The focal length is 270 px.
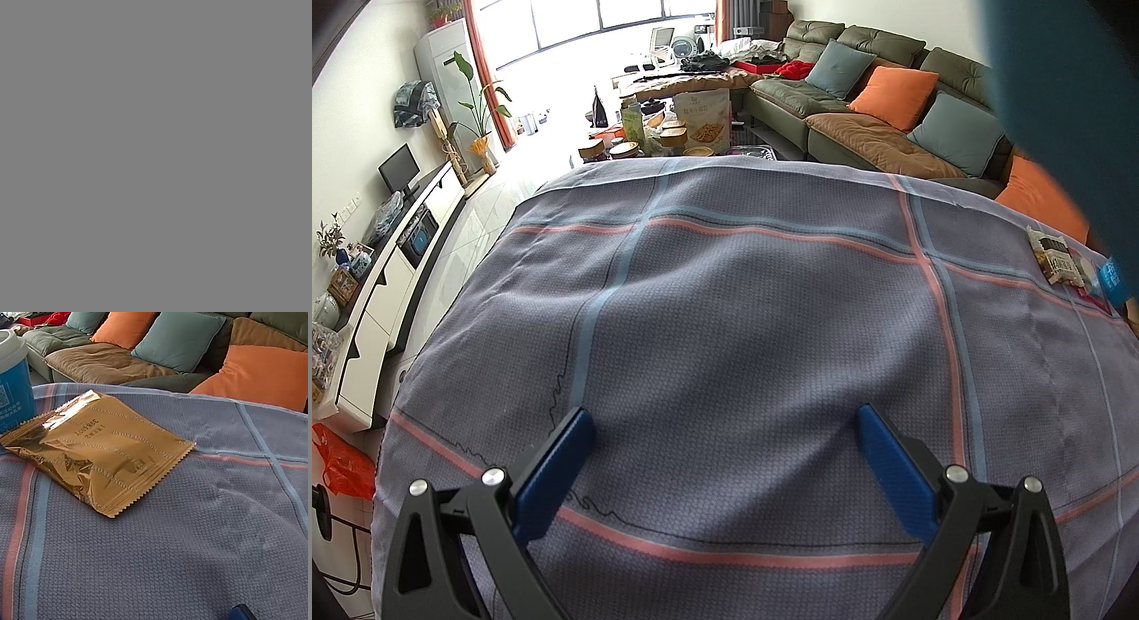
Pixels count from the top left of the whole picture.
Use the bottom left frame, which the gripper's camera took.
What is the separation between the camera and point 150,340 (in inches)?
50.56

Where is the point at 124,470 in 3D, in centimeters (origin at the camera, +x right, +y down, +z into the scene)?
(-1.7, 0.2, 15.5)

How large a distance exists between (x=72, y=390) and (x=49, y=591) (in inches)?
6.88

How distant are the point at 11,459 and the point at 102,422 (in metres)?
0.065

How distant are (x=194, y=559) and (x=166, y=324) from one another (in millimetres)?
1346

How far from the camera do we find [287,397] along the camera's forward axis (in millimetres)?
825

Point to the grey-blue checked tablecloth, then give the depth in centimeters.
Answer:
(117, 581), 11.0 centimeters

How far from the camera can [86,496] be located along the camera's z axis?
0.141 metres

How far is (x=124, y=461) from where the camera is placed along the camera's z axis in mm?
159

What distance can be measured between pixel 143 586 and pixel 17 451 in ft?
0.386

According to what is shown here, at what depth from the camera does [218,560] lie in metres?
0.123

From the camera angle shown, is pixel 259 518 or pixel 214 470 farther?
pixel 214 470

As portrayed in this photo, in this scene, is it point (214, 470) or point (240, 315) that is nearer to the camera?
point (214, 470)

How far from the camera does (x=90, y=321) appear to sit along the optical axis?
1.715m

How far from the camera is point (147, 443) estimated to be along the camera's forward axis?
0.568 ft

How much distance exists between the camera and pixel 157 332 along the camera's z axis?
126.4 cm

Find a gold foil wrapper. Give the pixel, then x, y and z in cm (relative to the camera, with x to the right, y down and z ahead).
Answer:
[100,452], at (-3.1, -0.8, 16.0)

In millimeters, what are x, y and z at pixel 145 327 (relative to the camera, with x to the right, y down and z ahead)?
(-18, -787, 1396)

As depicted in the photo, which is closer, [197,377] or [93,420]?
[93,420]
